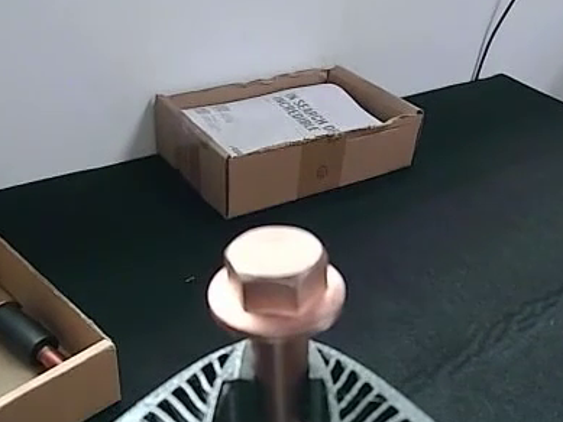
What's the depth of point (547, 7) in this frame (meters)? The depth is 0.777 m.
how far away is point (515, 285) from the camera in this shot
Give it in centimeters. Estimated at 46.8 cm.
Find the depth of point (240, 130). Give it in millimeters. About 514 mm from the camera.
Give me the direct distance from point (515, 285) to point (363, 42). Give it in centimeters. The distance is about 27.9 cm.
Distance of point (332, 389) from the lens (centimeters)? Approximately 11.3 cm.
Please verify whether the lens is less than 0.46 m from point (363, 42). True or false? False.
